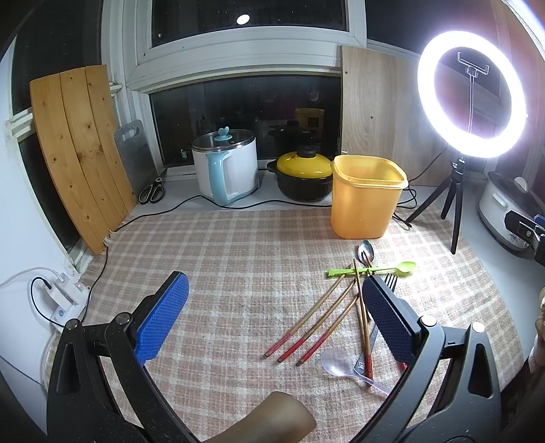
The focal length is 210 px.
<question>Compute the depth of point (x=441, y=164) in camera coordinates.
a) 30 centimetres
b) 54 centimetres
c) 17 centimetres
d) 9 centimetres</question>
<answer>b</answer>
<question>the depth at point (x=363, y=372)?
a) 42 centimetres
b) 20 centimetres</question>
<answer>b</answer>
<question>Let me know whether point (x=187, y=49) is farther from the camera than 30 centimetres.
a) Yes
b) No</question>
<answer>a</answer>
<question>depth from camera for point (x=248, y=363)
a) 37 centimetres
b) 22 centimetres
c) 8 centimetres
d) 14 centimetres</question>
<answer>b</answer>
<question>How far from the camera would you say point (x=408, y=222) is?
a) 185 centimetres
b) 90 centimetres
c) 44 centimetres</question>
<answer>c</answer>
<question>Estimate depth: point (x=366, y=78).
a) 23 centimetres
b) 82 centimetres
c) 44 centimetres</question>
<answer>c</answer>
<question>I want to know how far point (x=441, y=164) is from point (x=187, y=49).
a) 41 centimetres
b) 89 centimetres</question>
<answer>b</answer>
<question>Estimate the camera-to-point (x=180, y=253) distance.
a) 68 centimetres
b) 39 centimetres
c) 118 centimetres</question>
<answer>b</answer>
